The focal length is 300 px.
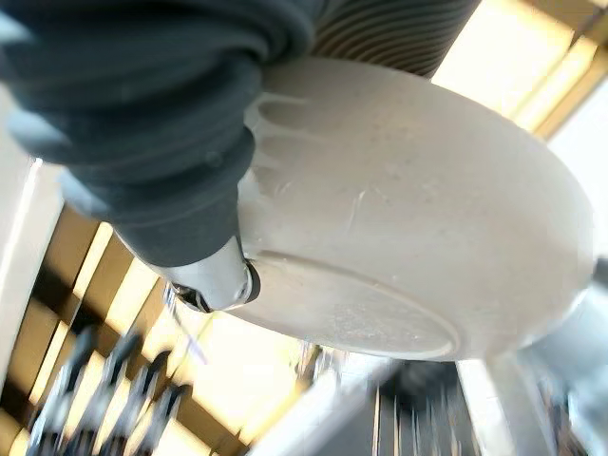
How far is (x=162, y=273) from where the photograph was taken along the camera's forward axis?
0.085m

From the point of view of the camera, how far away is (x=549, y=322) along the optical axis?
0.121 meters

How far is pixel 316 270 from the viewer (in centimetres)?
10.4

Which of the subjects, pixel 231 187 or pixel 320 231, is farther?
pixel 320 231

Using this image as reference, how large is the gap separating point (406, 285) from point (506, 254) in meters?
0.033

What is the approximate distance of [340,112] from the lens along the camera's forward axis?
3.06 inches

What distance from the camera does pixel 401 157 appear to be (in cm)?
8.1

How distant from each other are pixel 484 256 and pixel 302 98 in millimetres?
75

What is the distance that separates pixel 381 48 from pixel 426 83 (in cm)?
2.6

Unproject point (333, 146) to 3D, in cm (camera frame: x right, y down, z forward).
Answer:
(1.1, -2.5, 7.7)

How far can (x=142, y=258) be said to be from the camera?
78 millimetres

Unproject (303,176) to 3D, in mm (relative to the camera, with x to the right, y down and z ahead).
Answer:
(4, -18, 80)

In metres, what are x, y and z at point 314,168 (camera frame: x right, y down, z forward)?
(0.007, -0.019, 0.078)

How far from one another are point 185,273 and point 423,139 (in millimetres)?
75

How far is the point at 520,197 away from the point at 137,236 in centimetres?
10.7

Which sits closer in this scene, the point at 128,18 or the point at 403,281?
the point at 128,18

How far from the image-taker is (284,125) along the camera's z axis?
0.243 feet

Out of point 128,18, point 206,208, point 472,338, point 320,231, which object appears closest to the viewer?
point 128,18

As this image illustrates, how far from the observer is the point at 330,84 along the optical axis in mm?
76

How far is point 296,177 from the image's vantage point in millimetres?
80

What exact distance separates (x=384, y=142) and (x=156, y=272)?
72 mm

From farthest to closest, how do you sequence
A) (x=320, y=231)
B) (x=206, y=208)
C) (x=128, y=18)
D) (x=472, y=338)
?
(x=472, y=338) > (x=320, y=231) > (x=206, y=208) > (x=128, y=18)
